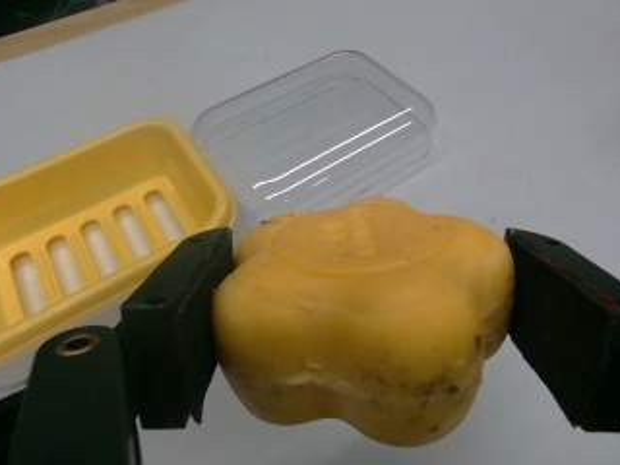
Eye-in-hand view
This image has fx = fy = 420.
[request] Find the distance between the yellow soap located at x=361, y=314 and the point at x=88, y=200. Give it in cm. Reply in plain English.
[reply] My estimate is 27.0 cm.
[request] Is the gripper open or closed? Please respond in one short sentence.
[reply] The gripper is partly open, with its jaws closed around an object.
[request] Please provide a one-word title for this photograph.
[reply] Grasp
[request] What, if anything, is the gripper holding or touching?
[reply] A yellow, lobed object
